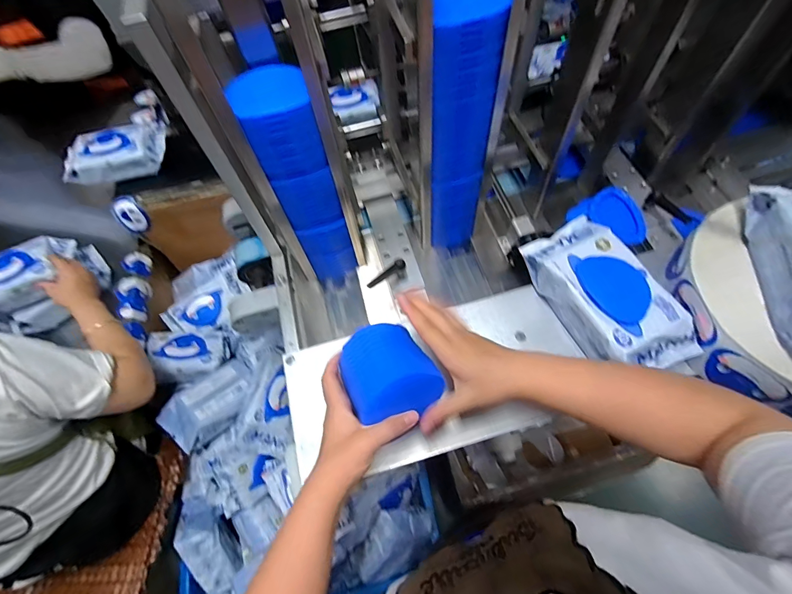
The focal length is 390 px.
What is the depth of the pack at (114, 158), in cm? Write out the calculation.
Edges: (63, 164), (166, 144)
Physical size ≈ 24.6 cm
Size in the image = √((166 - 63)² + (164 - 144)²) = 105 px
Distance = focal length · physical size / size in the image = 390 · 24.6 / 105 = 91.4 cm
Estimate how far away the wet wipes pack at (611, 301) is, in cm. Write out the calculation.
Edges: (549, 236), (671, 367)
Physical size ≈ 23.7 cm
Size in the image = √((671 - 549)² + (367 - 236)²) = 179 px
Distance = focal length · physical size / size in the image = 390 · 23.7 / 179 = 51.6 cm
